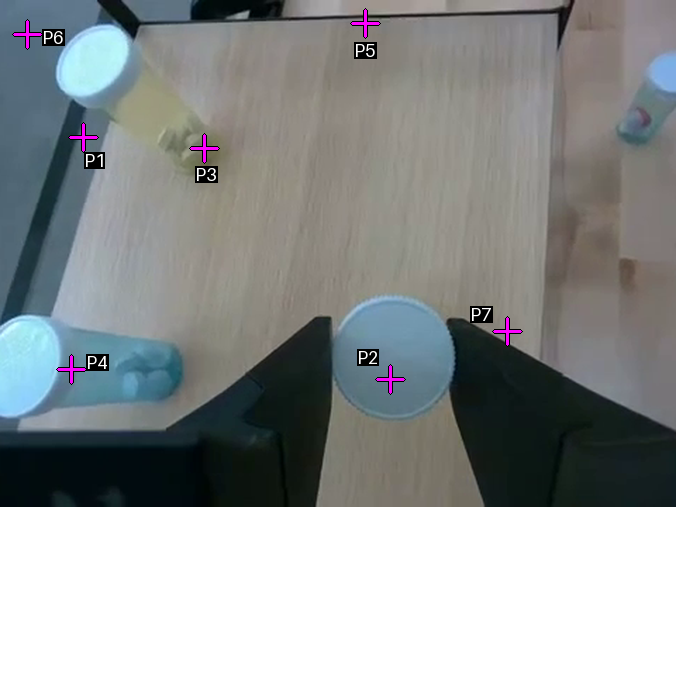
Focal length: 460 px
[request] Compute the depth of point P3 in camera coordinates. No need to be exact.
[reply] 20cm.
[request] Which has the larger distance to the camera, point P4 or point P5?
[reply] Point P5.
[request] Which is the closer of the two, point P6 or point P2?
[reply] Point P2.
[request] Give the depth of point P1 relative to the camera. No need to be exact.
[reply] 157cm.
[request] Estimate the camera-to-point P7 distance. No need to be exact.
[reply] 15cm.
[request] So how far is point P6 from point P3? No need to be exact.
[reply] 205cm.
